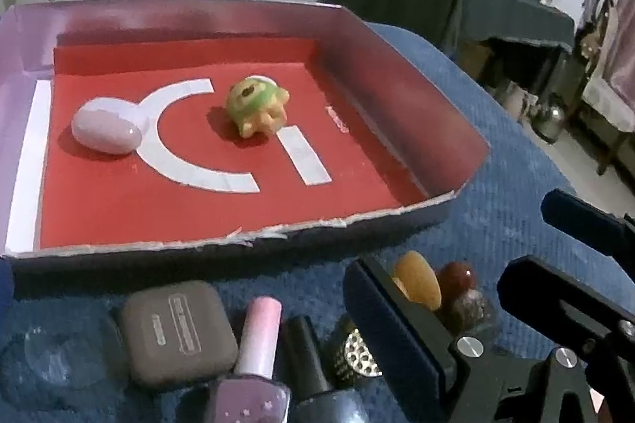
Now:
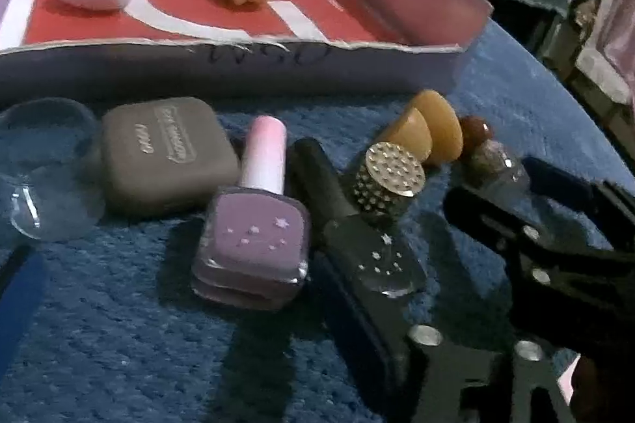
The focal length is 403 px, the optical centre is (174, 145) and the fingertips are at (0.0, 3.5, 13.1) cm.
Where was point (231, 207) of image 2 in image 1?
[229, 393]
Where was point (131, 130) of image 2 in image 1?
[148, 322]
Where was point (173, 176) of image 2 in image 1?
[183, 365]
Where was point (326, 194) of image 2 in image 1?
[308, 373]
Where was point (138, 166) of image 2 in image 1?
[155, 359]
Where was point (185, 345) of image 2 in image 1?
out of view
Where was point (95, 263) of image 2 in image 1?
out of view
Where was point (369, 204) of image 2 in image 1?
[345, 376]
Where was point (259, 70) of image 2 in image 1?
[261, 250]
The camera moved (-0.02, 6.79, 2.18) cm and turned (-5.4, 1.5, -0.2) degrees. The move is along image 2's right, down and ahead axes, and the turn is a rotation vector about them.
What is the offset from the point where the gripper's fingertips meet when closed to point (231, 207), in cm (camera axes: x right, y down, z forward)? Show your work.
Same point in image 1: (229, 393)
Lens distortion: too large to triangulate
Depth ≈ 13.1 cm
Right of the camera = (x - centre x) × depth / focal length = (231 - 174) × 13.1 / 403 = 1.9 cm
Down from the camera = (y - centre y) × depth / focal length = (207 - 145) × 13.1 / 403 = 2.0 cm
From the fingertips = (right, down, depth) - fingertips = (1.9, 2.0, 13.1) - (0.0, 3.5, 13.1) = (1.9, -1.5, 0.0) cm
Is that point where the fingertips would close? maybe
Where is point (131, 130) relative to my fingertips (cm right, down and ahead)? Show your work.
Same point in image 1: (148, 322)
Lens distortion: too large to triangulate
Depth ≈ 15.2 cm
Right of the camera = (x - centre x) × depth / focal length = (131 - 174) × 15.2 / 403 = -1.6 cm
Down from the camera = (y - centre y) × depth / focal length = (130 - 145) × 15.2 / 403 = -0.6 cm
From the fingertips = (right, down, depth) - fingertips = (-1.6, -0.6, 15.2) - (0.0, 3.5, 13.1) = (-1.6, -4.1, 2.1) cm
Is that point where the fingertips would close? no
